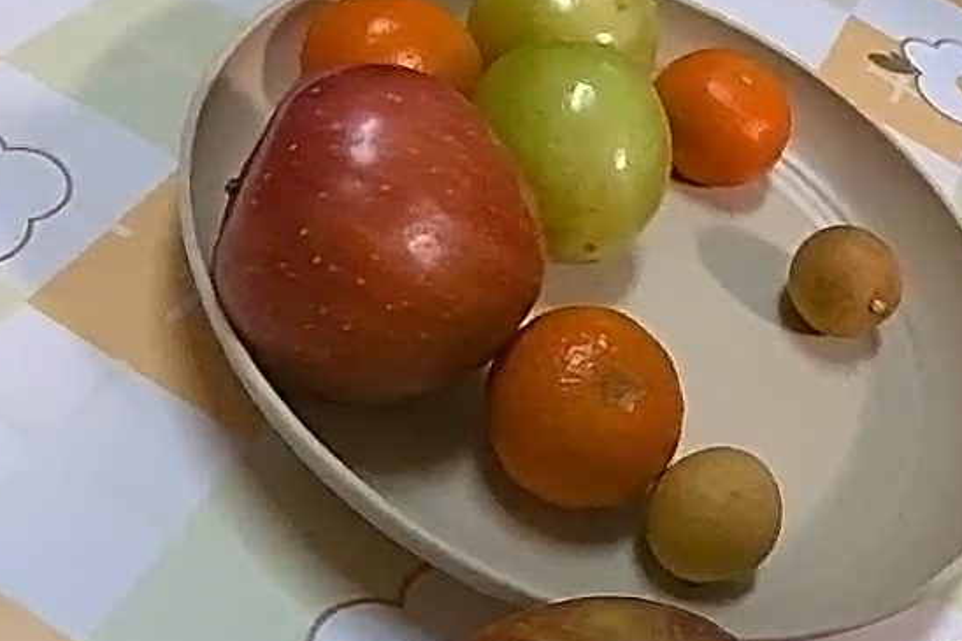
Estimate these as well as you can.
<question>If x-coordinates increased from the right edge toward the left edge, would the red apple at x=381, y=243 have a higher x-coordinate than the green fruit at x=576, y=115?</question>
<answer>yes</answer>
<question>Told to pick the object farther left in the photo, which should the robot choose: the red apple at x=381, y=243 or the green fruit at x=576, y=115?</question>
<answer>the red apple</answer>
